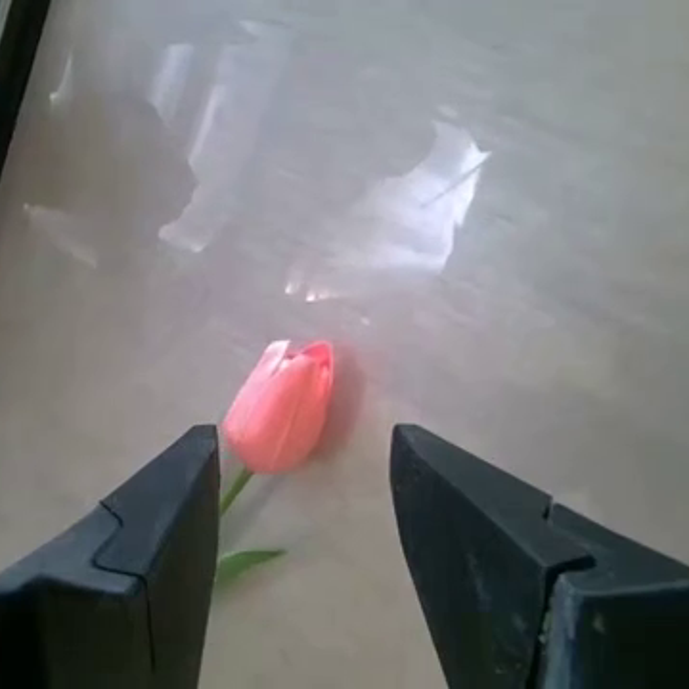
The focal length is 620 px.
Prompt: For someone standing in front of the camera and facing it, is the green leaf near x=240, y=561 to their right or left?
[A] right [B] left
Response: A

Prompt: If you read the photo like a line of Hebrew text, does the green leaf near x=240, y=561 come before or after the middle?
[A] after [B] before
Response: A

